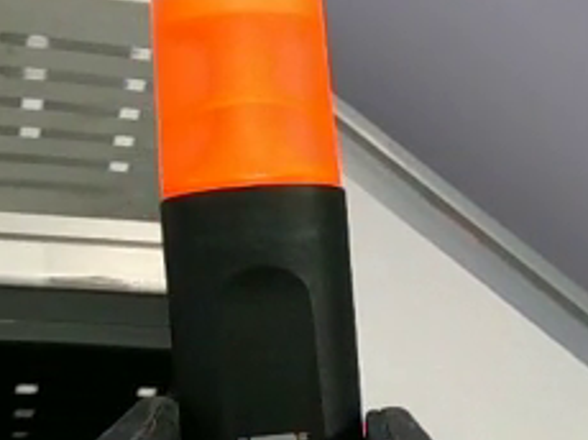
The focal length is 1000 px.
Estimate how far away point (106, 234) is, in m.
0.223
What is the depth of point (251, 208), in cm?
13.8
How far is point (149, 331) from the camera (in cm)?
21.4
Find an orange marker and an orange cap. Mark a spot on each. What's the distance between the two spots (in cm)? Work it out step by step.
Orange marker: at (259, 262), depth ≈ 13.7 cm
Orange cap: at (241, 49), depth ≈ 14.1 cm
Gap across the image ≈ 3.0 cm
Depth gap = 14.1 - 13.7 = 0.4 cm
Straight-line distance = √(gap across the image² + depth gap²) = √(3.0² + 0.4²) = 3.0 cm
